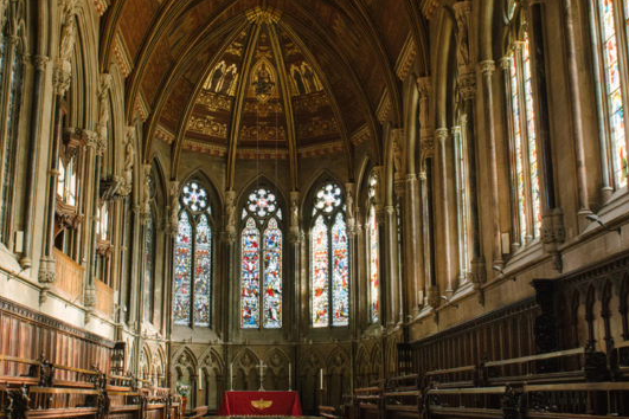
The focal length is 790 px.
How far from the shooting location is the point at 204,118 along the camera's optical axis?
113ft

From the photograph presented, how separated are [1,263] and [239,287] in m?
20.0

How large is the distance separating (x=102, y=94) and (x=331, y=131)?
14.1 m

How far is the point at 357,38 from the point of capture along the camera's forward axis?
97.2 ft

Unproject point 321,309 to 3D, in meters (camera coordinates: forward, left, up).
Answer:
(34.29, -0.29, -4.29)

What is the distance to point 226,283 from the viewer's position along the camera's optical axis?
34076 millimetres

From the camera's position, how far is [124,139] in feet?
87.4

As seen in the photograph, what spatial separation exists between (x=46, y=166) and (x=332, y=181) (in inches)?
723

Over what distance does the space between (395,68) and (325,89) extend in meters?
6.42

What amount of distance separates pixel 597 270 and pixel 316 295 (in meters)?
23.3

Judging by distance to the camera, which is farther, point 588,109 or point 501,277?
point 501,277

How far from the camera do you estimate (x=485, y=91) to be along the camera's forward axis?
17.9 metres

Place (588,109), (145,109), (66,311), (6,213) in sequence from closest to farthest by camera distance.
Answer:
(588,109) → (6,213) → (66,311) → (145,109)

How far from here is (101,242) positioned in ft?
80.1

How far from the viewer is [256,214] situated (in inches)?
1389

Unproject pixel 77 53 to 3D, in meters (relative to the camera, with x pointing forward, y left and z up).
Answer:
(20.96, 6.34, 4.17)

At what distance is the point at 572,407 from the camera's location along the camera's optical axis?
8928 millimetres

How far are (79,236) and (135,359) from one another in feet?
25.8

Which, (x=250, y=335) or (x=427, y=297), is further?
(x=250, y=335)

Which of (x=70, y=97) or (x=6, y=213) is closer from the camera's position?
(x=6, y=213)

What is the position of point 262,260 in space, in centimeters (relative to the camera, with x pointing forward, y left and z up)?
(3496, 231, -226)

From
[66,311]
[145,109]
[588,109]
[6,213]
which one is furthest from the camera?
[145,109]

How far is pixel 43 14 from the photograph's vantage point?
676 inches
